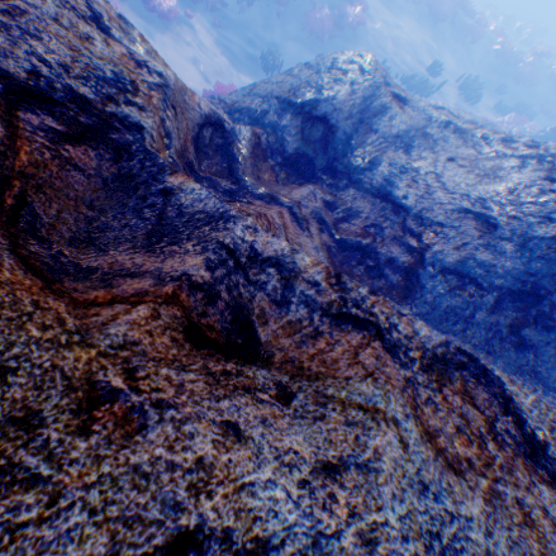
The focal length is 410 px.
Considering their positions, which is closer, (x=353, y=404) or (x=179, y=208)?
(x=353, y=404)

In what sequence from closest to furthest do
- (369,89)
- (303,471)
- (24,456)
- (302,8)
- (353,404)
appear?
(24,456) → (303,471) → (353,404) → (369,89) → (302,8)

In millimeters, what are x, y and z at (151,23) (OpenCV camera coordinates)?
(-3842, -7752, 11133)

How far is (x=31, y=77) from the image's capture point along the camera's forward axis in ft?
5.79

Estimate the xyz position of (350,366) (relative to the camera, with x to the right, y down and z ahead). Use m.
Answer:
(0.33, 0.41, 2.05)

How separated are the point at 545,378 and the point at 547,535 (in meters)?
2.65

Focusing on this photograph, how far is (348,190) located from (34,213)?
429cm

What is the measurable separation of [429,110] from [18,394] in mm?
7640

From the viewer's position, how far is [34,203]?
1712mm

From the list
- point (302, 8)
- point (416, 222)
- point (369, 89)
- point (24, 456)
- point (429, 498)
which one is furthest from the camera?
point (302, 8)

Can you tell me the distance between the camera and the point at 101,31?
242cm

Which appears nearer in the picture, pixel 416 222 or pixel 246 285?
pixel 246 285

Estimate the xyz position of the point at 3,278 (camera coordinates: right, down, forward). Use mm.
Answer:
(-890, -1, 1231)

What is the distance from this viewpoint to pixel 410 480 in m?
1.62

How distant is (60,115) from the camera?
1.86m

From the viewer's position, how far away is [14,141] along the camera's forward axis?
159cm

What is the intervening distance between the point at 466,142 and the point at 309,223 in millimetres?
3820

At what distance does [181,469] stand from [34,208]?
130 cm

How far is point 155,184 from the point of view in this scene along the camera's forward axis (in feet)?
7.55

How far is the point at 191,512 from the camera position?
1120 mm

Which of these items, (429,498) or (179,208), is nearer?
(429,498)

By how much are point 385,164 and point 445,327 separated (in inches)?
94.7

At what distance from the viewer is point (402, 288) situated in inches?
179
